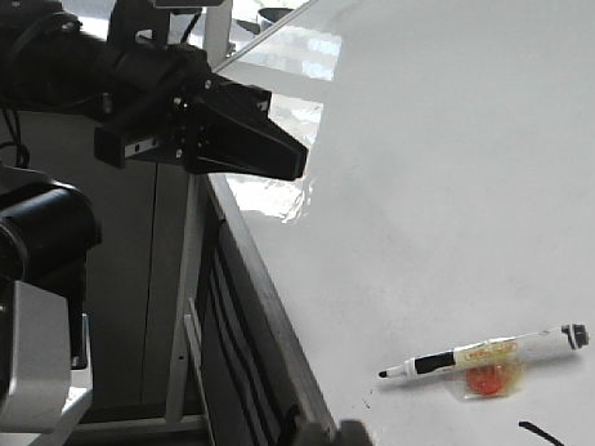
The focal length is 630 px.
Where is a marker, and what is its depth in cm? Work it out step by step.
Position in the image: (546, 344)
Opposite edges: (379, 375), (588, 336)
Apparent span = √((588 − 379)² + (375 − 336)²) = 213 px
Actual span ≈ 13.9 cm
Distance = focal length × actual span / apparent span = 630 × 13.9 / 213 = 41.1 cm
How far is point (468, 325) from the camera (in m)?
0.45
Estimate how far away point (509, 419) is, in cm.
38.8
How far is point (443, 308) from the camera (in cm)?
46.6
